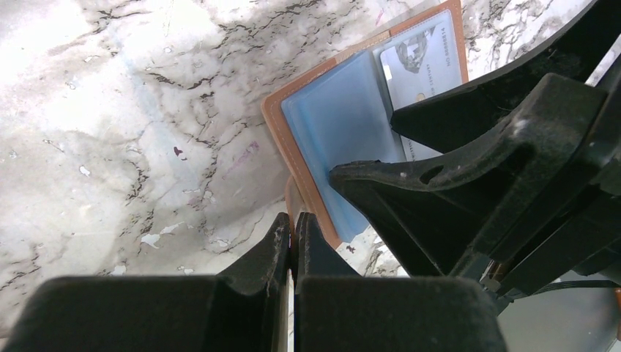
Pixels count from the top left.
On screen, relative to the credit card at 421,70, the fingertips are lower.
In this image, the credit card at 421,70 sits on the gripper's right.
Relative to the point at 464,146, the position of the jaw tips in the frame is lower.
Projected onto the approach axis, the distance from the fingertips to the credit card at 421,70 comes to 0.104 metres.
